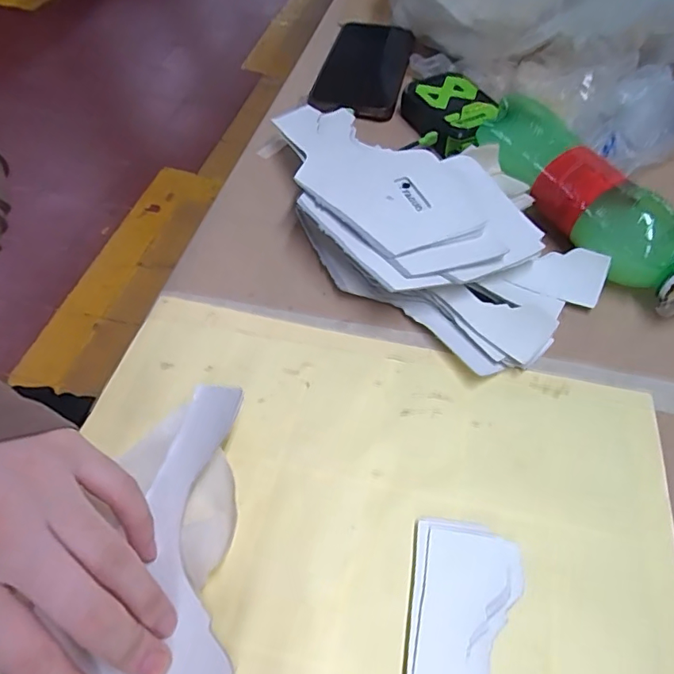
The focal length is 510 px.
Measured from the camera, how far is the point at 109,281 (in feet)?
4.281

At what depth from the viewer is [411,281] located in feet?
1.010

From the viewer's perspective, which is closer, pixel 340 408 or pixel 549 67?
pixel 340 408

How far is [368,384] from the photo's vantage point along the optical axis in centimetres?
30.3

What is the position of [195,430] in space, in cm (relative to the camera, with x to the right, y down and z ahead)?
(-7.3, 4.9, 26.6)

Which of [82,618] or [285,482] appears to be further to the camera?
[285,482]

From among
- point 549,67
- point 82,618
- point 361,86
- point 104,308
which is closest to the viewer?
point 82,618

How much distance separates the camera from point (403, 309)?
0.333m

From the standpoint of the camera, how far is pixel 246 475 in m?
0.268

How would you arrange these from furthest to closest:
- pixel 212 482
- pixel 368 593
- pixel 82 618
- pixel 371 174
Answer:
pixel 371 174 > pixel 212 482 > pixel 368 593 > pixel 82 618

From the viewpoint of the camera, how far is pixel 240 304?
33.7 centimetres

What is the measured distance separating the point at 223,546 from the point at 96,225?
1.409 meters

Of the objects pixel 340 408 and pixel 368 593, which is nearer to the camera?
pixel 368 593

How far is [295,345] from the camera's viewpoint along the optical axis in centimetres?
31.9

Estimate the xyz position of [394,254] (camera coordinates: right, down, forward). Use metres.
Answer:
(0.036, -0.051, 0.316)

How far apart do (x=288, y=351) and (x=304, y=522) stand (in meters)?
0.106

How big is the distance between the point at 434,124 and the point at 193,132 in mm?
1514

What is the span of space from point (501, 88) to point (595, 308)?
0.236 metres

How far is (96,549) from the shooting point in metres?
0.201

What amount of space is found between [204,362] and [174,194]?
1.276m

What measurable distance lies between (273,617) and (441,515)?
9.3 cm

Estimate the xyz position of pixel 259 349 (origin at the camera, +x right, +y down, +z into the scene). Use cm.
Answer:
(-4.7, 0.8, 31.6)

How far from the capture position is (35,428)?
212 millimetres
